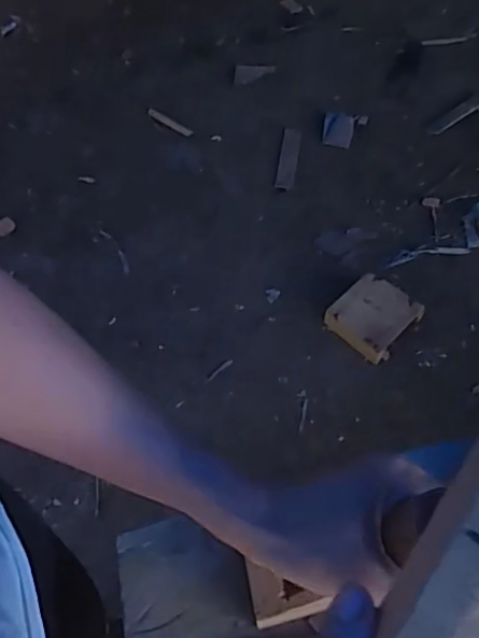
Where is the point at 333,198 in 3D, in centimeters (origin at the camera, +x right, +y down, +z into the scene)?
(23.9, -30.9, 157.9)

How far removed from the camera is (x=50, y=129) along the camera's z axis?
1.75 m

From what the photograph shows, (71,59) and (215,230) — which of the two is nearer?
(215,230)

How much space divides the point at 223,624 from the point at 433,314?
3.330ft

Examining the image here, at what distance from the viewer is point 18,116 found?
5.856 feet

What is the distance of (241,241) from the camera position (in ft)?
4.98

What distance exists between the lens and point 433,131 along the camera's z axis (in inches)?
65.88

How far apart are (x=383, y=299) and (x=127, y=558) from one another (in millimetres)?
937

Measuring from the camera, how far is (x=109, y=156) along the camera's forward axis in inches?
65.43

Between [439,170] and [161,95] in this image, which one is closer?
[439,170]

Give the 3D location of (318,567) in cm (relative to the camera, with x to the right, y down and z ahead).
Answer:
(3.7, 11.7, 30.0)

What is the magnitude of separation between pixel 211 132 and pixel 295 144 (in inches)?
9.19

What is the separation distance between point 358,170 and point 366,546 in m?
1.44

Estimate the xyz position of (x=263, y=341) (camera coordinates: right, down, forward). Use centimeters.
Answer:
(5.3, 4.9, 139.8)

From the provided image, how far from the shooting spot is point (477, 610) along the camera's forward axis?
215 mm

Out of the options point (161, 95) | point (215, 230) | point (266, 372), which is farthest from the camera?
point (161, 95)

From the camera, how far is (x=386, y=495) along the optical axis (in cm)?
30.3

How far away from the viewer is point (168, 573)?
53.0 cm

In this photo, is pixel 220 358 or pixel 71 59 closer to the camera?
pixel 220 358

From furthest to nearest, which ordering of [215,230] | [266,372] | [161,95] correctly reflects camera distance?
[161,95] > [215,230] > [266,372]

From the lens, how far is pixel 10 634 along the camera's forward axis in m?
0.34

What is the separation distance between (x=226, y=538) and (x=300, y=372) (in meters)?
1.04
